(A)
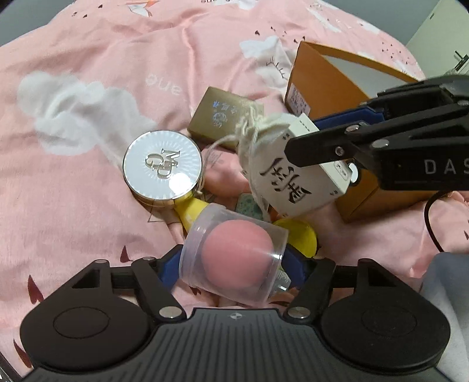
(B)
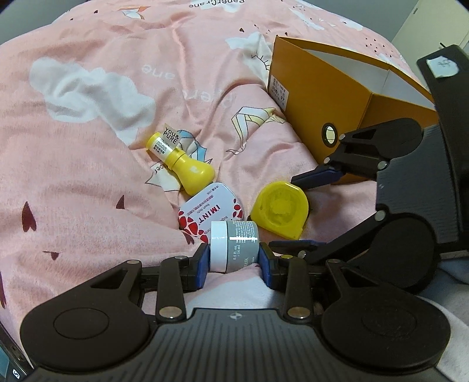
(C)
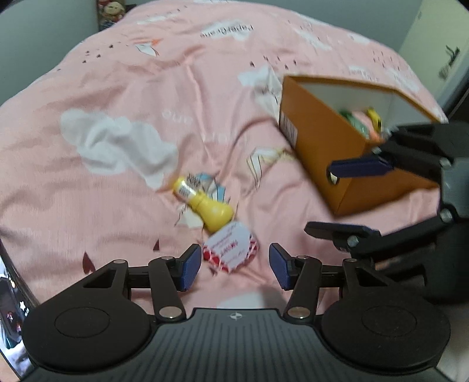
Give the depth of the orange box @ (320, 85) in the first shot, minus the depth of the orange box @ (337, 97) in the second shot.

3.1 centimetres

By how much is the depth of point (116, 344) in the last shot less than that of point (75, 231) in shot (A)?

6.5 centimetres

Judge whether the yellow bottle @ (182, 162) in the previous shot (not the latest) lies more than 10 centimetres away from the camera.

Yes

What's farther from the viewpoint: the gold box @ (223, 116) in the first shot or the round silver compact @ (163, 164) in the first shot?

The gold box

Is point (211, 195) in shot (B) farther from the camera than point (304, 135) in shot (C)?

No

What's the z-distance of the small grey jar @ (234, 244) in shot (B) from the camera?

14.0 centimetres

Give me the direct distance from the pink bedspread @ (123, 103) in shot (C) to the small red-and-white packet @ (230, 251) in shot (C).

24.8 centimetres

